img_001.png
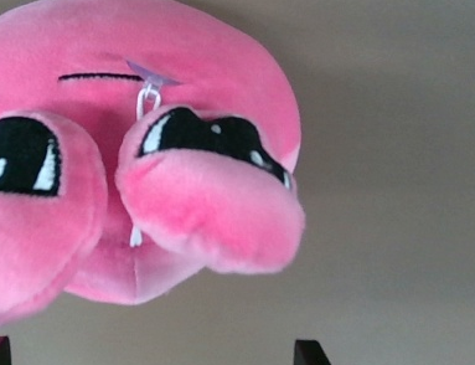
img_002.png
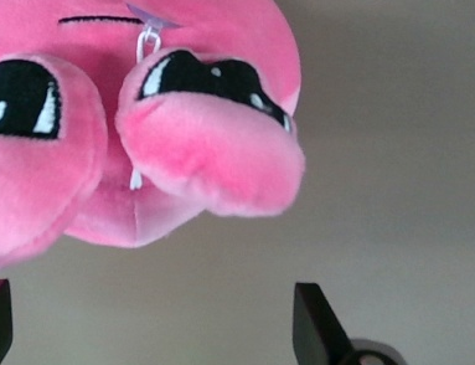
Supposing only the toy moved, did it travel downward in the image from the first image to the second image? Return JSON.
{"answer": "no"}

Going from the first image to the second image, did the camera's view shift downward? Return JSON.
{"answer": "yes"}

